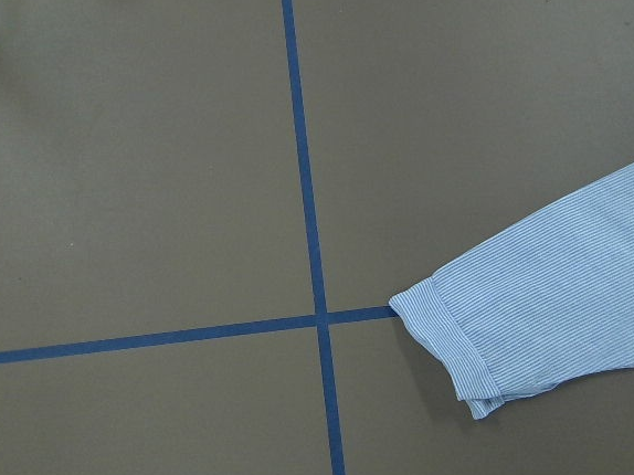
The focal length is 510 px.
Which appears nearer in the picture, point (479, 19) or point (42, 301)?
point (42, 301)

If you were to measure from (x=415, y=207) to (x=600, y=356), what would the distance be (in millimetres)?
188

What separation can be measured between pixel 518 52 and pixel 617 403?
1.035 ft

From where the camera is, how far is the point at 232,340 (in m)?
0.431

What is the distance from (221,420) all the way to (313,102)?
29.1 centimetres

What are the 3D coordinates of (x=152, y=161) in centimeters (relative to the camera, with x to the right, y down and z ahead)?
(-15.2, -7.0, 47.8)

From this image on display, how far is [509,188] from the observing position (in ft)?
1.459

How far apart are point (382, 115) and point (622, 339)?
0.899ft

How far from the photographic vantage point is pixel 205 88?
0.493 m

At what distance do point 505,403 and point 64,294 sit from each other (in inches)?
15.08

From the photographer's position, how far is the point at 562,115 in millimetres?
457

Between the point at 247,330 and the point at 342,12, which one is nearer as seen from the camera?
the point at 247,330

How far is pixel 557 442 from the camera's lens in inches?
15.43

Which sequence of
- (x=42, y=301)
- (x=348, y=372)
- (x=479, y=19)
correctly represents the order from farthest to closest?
(x=479, y=19) → (x=42, y=301) → (x=348, y=372)

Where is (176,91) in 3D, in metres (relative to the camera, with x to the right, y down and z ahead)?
(-0.135, -0.140, 0.495)

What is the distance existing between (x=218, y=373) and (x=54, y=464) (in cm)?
15.1

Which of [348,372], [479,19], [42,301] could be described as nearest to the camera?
[348,372]

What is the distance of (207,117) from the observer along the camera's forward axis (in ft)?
1.591

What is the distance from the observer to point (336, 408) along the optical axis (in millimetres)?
411

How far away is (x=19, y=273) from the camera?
0.461 m

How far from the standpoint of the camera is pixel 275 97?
19.08 inches

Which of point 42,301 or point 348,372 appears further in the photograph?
point 42,301

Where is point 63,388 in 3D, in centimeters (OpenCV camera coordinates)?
(-21.3, 12.7, 43.2)
